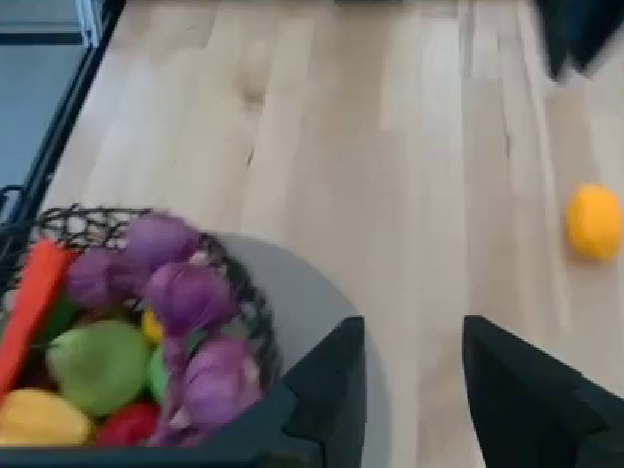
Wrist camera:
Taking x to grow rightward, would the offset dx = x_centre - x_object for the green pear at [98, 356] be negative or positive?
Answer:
positive
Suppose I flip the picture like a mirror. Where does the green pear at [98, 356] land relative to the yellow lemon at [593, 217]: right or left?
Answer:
right
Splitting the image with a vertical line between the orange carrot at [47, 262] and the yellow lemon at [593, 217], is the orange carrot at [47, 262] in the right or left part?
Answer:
left
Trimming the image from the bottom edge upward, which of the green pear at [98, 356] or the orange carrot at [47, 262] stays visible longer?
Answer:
the orange carrot
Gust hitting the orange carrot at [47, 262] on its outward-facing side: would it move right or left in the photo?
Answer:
right
